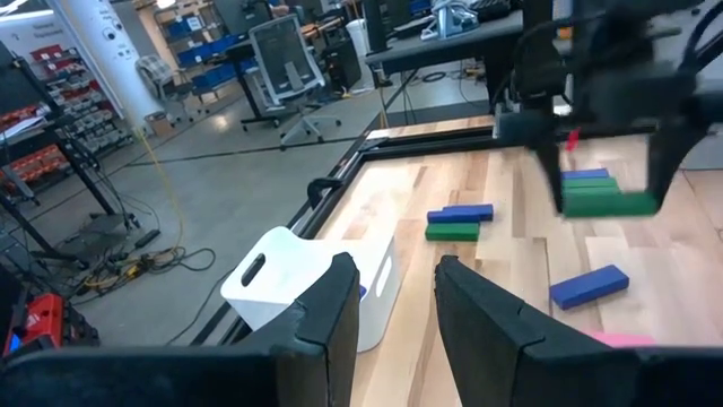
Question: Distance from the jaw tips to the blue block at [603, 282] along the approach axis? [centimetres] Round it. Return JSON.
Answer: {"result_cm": 24}

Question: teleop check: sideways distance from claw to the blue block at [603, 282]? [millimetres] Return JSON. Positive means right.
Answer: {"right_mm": 241}

